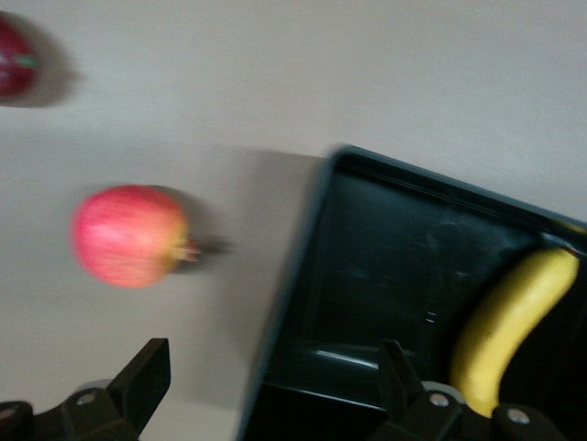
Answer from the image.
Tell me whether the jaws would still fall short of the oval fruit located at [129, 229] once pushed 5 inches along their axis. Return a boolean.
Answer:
false
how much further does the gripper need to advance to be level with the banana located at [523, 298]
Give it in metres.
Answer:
0.140 metres
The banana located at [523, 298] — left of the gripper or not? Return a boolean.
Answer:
false
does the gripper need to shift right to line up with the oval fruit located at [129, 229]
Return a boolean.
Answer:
false
